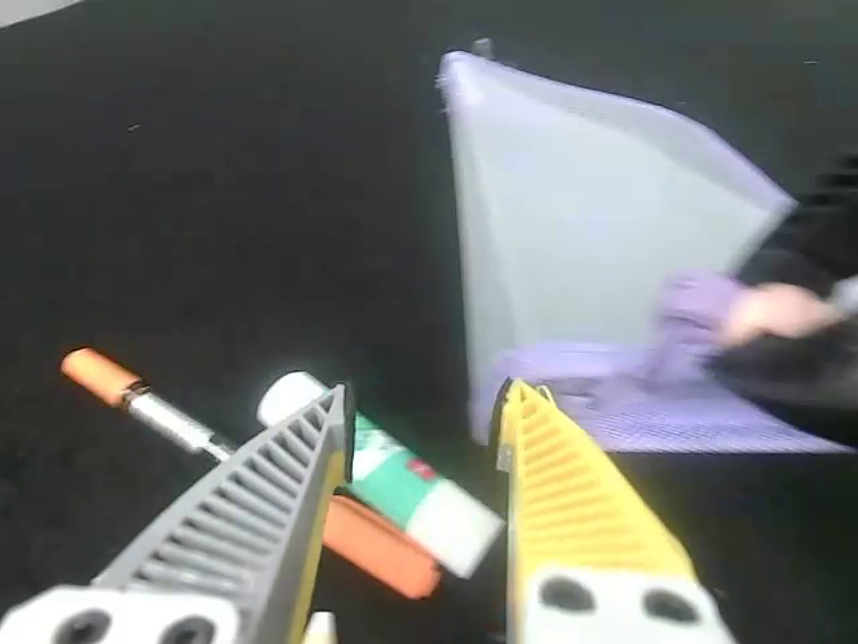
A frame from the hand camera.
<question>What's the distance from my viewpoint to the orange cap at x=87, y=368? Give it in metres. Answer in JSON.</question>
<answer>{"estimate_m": 0.217}</answer>
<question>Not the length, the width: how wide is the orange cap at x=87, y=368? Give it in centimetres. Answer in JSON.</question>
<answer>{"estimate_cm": 1.2}</answer>
